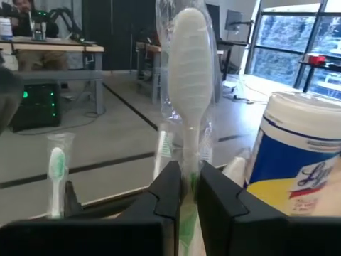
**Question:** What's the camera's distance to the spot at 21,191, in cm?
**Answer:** 167.5 centimetres

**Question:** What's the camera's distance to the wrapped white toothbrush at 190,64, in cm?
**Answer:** 8.3 centimetres

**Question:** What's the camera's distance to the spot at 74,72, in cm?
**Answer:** 286.0 centimetres

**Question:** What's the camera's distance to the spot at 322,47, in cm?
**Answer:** 427.8 centimetres

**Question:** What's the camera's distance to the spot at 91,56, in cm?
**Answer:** 304.2 centimetres

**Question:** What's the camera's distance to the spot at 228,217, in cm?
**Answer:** 6.0 centimetres

